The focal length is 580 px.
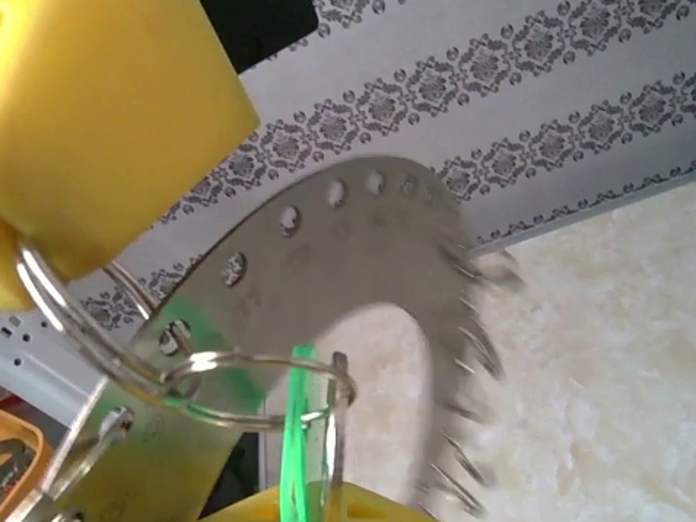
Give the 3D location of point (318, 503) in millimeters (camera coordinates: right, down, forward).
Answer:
(-3, 29, 66)

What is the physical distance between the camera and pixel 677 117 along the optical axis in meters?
0.729

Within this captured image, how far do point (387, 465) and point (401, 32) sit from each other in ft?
1.467

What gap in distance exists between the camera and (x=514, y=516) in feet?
1.617

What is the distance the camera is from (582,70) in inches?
26.53

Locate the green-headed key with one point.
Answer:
(298,438)

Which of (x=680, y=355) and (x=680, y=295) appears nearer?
(x=680, y=355)

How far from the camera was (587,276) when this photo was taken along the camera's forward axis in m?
0.656

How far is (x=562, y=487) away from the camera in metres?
0.498

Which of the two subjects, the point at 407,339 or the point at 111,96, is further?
the point at 407,339

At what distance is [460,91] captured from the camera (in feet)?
2.197

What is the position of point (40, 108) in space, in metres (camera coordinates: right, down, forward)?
(-0.025, -0.012, 0.046)

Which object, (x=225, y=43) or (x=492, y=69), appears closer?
(x=225, y=43)

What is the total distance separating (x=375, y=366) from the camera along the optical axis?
2.180 feet

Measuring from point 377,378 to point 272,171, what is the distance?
0.277 m

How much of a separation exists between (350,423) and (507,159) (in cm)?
37.8

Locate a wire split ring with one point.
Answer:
(79, 314)

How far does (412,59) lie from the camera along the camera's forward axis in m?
0.639

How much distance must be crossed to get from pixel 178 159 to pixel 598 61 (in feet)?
2.327

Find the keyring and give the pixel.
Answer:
[336,417]
